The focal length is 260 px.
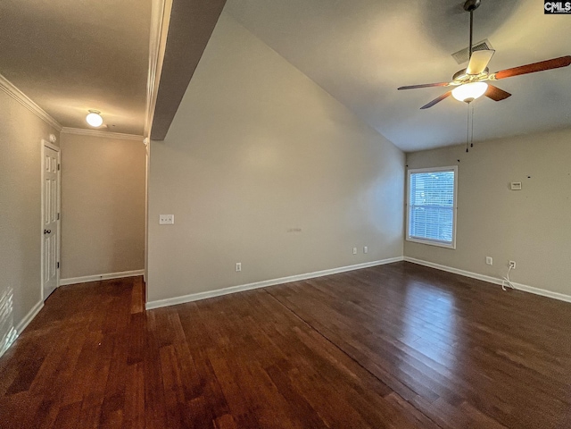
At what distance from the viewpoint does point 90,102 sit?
2959mm

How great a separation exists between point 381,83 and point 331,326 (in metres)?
3.38

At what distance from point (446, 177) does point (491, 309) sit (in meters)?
2.65

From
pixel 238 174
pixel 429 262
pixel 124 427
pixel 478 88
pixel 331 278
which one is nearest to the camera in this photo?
pixel 124 427

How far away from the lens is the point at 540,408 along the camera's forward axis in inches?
70.2

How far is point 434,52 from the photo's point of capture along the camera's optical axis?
2928 mm

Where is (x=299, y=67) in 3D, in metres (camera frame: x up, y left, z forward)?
(2.35, -0.22, 4.14)

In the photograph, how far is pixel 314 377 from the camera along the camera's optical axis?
6.84 feet

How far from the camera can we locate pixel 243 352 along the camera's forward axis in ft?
7.91

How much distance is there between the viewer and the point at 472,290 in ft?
13.2

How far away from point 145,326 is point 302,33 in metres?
4.09

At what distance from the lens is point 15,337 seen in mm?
2547

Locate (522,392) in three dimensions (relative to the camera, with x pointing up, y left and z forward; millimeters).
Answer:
(-1324, -1762, 1930)

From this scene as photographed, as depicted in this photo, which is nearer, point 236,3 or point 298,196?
point 236,3

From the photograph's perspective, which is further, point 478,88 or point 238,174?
point 238,174

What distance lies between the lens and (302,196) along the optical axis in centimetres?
439

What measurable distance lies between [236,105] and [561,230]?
4.93 m

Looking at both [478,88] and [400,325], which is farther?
[400,325]

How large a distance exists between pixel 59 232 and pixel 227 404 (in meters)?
3.93

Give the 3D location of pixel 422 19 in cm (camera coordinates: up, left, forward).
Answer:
(197, -138, 262)

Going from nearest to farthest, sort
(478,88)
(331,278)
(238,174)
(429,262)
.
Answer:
(478,88), (238,174), (331,278), (429,262)

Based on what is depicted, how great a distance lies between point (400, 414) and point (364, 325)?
121 cm

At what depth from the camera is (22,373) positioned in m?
2.08
